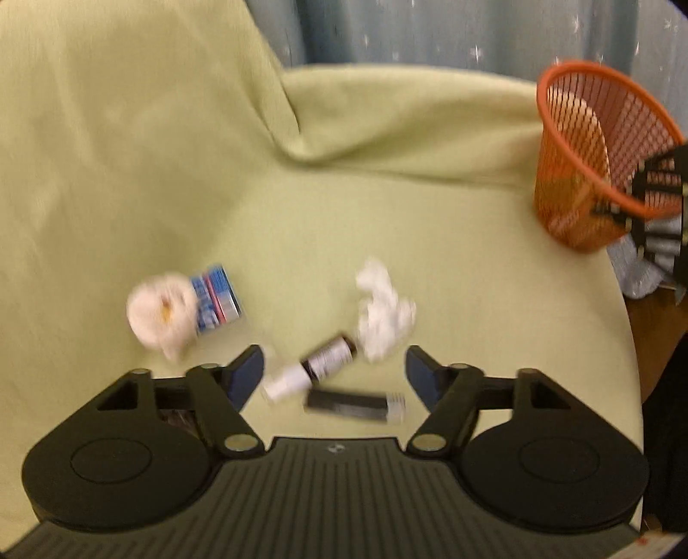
range to point (459, 193): 17.5in
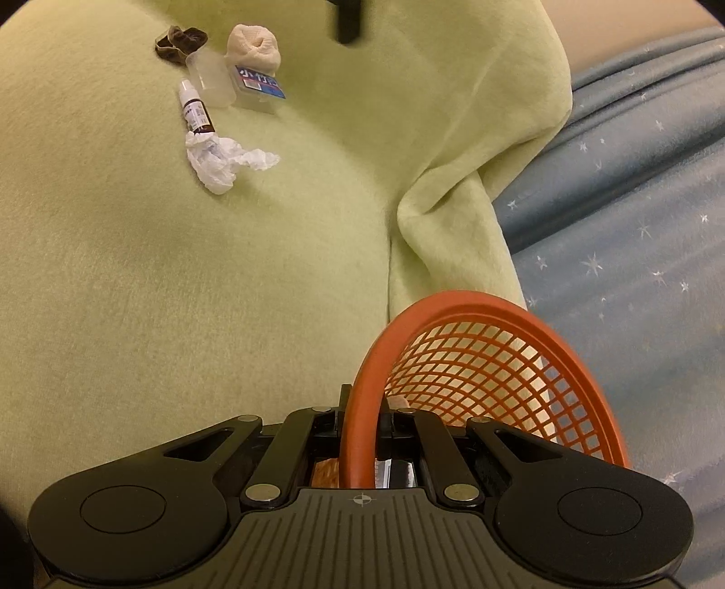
range to point (588, 559): 1.5in
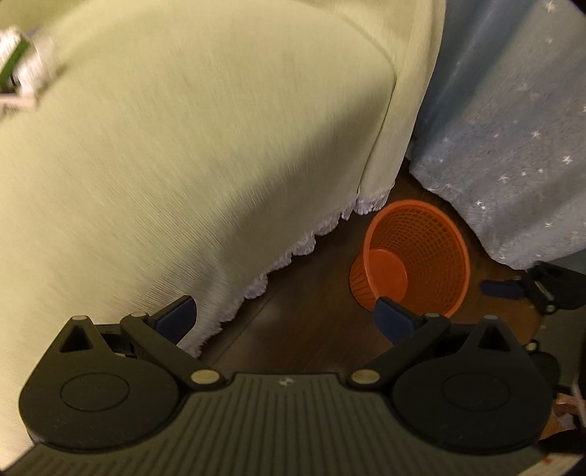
range to point (255, 341): 18.0in
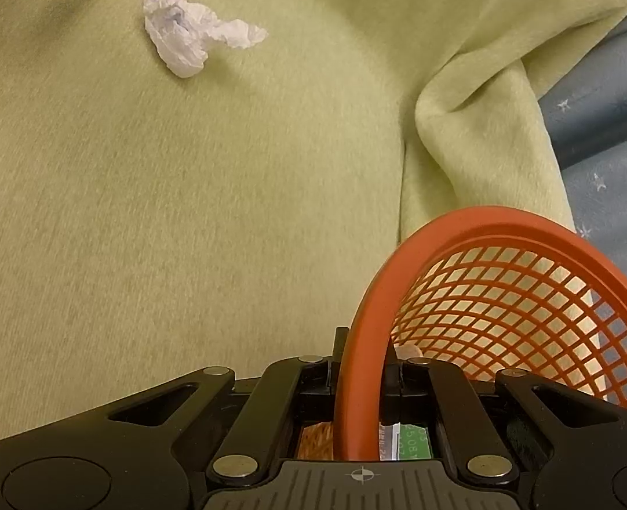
range to point (478, 422): 2.9in
